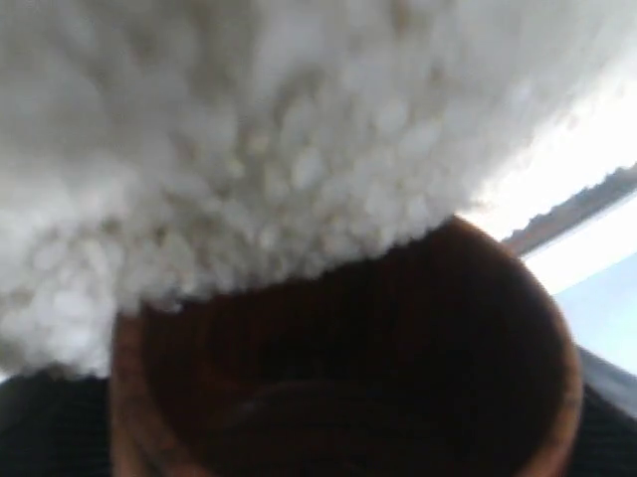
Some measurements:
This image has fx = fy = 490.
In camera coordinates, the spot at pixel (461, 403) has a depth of 11 centimeters.
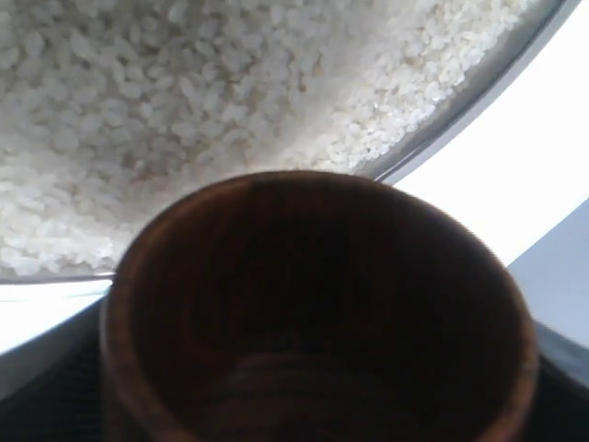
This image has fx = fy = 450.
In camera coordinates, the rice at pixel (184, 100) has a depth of 10 centimeters.
